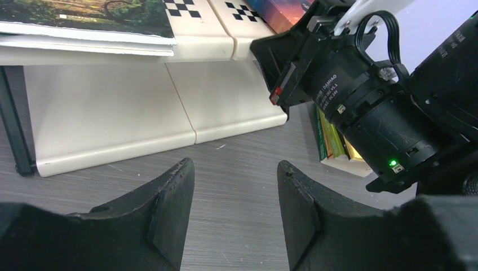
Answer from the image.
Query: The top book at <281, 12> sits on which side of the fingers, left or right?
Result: Right.
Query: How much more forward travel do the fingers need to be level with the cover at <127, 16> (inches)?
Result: 5 in.
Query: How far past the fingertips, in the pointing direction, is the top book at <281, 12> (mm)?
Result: 241 mm.
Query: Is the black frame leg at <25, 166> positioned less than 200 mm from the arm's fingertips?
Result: Nope.
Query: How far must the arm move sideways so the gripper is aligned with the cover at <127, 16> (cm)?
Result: Left 9 cm.
